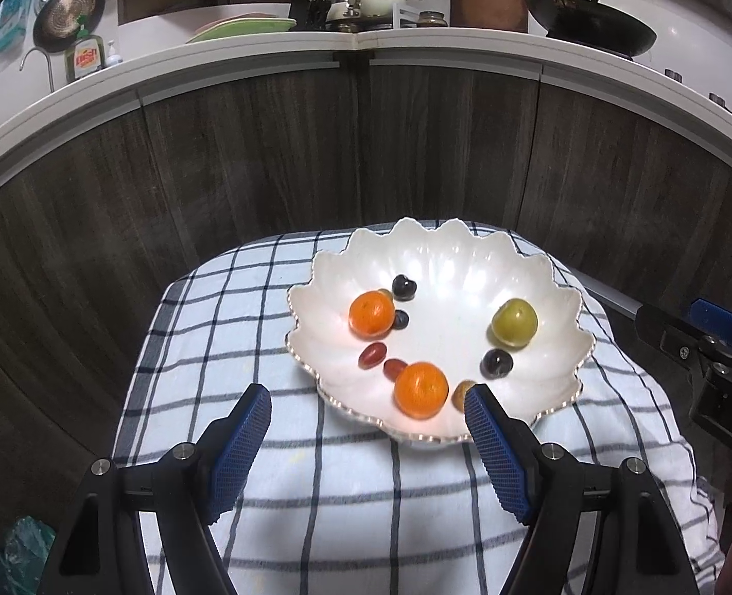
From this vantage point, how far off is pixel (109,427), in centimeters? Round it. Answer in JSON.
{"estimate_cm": 43}
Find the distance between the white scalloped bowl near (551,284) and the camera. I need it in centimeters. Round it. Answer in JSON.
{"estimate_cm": 30}
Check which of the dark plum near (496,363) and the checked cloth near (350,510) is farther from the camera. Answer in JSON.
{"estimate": "dark plum"}
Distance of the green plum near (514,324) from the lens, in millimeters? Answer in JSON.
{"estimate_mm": 276}
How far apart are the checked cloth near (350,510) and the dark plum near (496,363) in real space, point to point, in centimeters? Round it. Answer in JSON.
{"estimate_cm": 18}
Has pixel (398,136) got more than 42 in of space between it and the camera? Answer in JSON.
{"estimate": false}
